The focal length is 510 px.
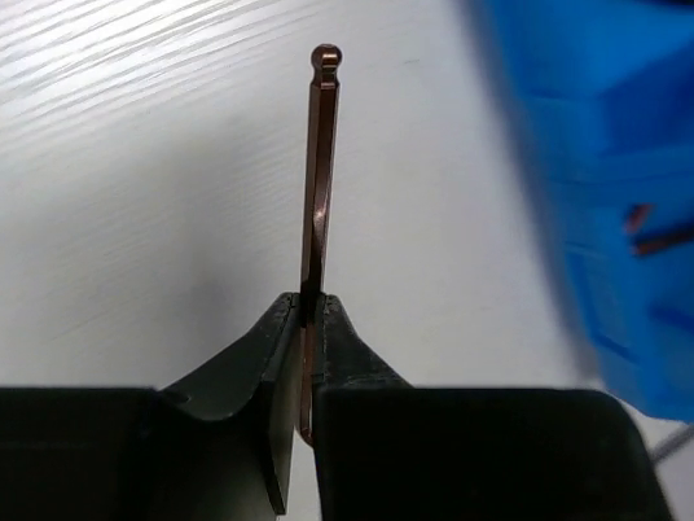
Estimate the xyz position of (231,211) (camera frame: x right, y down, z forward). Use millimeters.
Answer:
(-52, -22, 227)

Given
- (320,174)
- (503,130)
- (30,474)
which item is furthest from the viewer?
(503,130)

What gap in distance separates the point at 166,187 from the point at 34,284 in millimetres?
67

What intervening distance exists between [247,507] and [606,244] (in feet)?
0.78

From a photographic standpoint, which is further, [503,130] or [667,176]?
[503,130]

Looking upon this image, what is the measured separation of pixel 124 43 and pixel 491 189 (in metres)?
0.19

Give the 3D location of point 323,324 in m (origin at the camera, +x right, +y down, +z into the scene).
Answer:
(-0.006, 0.014, 0.116)

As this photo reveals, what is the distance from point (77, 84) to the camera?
0.19 meters

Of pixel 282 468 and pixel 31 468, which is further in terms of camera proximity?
pixel 282 468

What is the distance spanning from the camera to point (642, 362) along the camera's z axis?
0.28 meters

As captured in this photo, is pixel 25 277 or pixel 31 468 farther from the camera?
pixel 25 277

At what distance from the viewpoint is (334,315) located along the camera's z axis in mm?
123

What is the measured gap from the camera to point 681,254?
1.148 ft

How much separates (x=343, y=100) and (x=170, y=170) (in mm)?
84

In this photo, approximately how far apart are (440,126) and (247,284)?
0.12 meters

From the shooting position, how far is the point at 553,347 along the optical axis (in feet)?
1.08

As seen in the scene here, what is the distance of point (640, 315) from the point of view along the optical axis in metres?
0.27

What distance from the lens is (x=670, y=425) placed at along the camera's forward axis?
401 millimetres

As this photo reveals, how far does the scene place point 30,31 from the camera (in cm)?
18.0

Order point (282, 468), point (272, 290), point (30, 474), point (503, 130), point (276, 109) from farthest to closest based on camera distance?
point (503, 130) > point (272, 290) > point (276, 109) > point (282, 468) > point (30, 474)

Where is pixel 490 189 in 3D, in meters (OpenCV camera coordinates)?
(0.077, -0.038, 0.277)

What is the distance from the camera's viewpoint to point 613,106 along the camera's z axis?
0.960 ft
